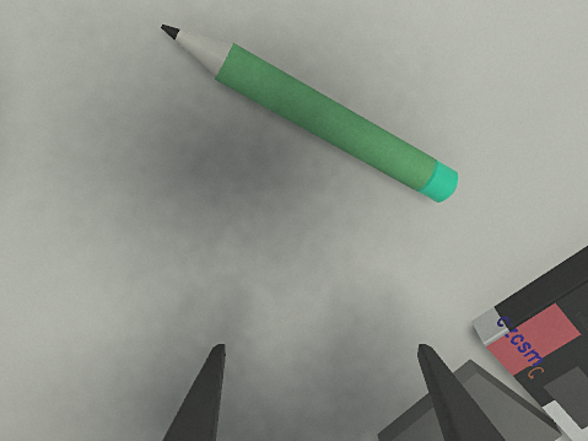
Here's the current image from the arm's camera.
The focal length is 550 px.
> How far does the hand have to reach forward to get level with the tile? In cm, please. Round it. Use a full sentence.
Projected onto the approach axis, the distance from the fingertips to the tile comes to 5 cm.
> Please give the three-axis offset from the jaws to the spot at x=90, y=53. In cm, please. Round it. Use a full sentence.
The move that takes the tool tip to the spot at x=90, y=53, in its own frame, is 6 cm to the left, 5 cm up and 6 cm forward.
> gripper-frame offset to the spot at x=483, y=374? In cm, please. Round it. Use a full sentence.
For the jaws to reach the spot at x=483, y=374, they need to travel 6 cm to the right, 5 cm down and 5 cm forward.
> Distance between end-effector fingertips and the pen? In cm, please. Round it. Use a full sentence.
Measured at the fingertips, my distance to the pen is 6 cm.
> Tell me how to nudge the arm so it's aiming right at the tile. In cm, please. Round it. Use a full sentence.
To line the gripper up with the tile, it should move 6 cm to the right and 6 cm down.
